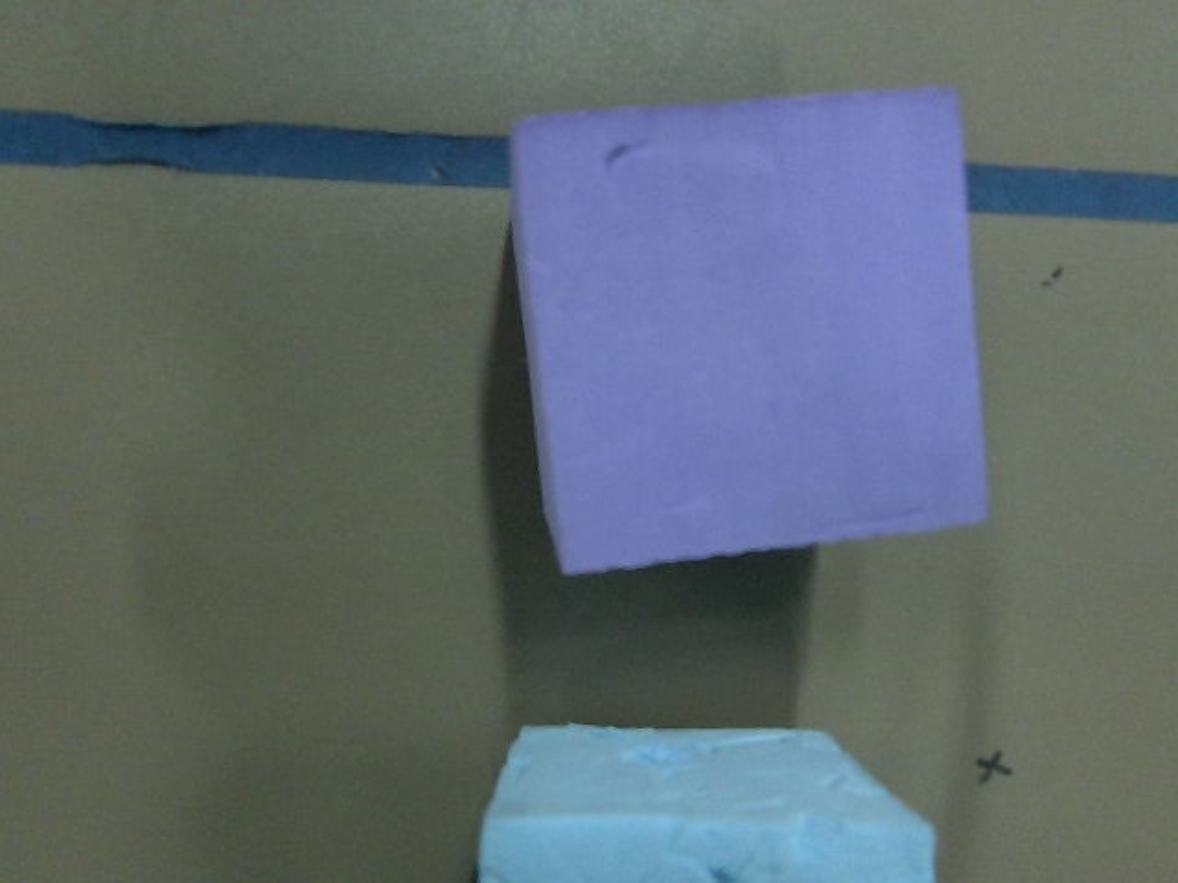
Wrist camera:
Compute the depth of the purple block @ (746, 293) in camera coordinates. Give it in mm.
Approximately 113 mm.
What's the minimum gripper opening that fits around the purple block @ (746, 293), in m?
Approximately 0.060 m.
